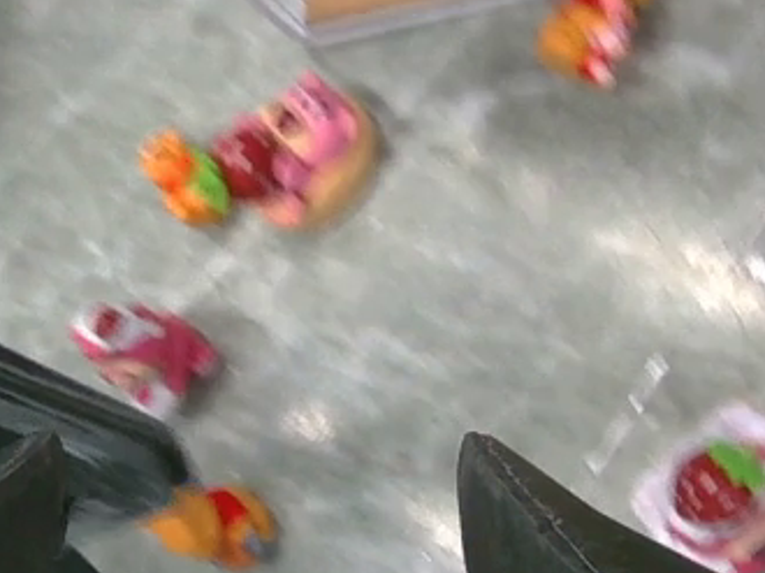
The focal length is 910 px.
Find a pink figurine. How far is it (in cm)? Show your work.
Position in the image: (151, 353)
Edges: (110, 381), (176, 315)
Size in pixels = √((176 − 110)² + (381 − 315)²) = 93 px
Real size ≈ 4.0 cm
Distance = focal length × real size / size in pixels = 910 × 4.0 / 93 = 39.1 cm
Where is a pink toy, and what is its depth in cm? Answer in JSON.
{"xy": [745, 486], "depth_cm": 23.5}
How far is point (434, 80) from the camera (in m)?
0.369
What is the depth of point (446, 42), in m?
0.368
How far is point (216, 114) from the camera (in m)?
0.423
